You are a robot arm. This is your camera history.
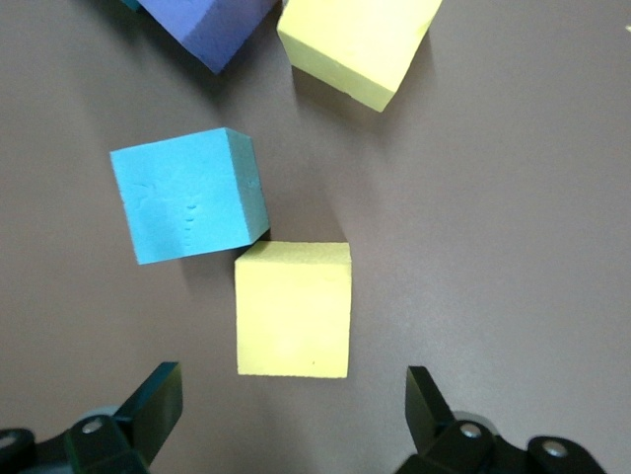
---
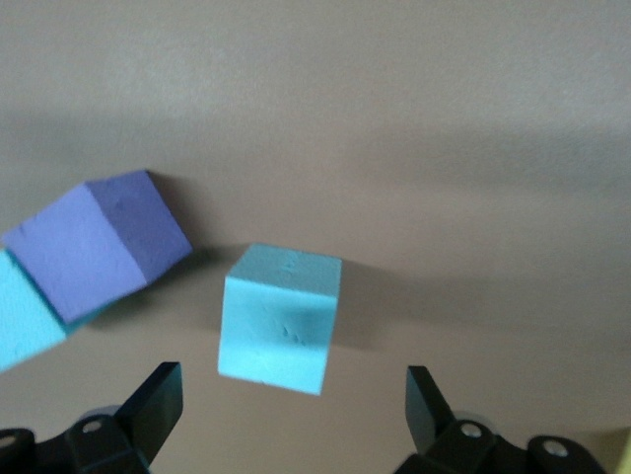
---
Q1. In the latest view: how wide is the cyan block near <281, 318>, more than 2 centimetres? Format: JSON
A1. {"estimate": true}

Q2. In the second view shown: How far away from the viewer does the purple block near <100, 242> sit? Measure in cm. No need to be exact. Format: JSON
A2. {"estimate_cm": 20}

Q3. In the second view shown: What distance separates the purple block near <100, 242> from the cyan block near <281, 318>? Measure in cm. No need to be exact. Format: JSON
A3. {"estimate_cm": 10}

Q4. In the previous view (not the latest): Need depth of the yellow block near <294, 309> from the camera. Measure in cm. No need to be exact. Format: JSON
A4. {"estimate_cm": 20}

